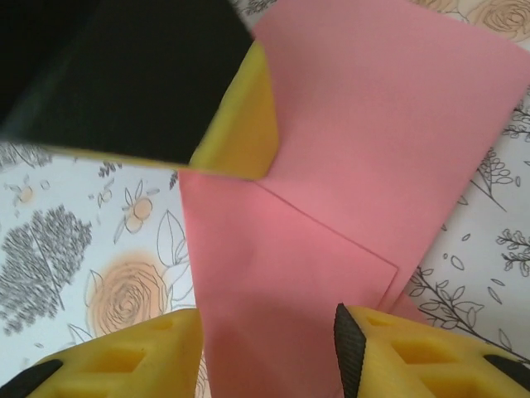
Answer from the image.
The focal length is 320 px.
The pink paper located at <273, 273> sits 3 centimeters from the gripper's fingertips.
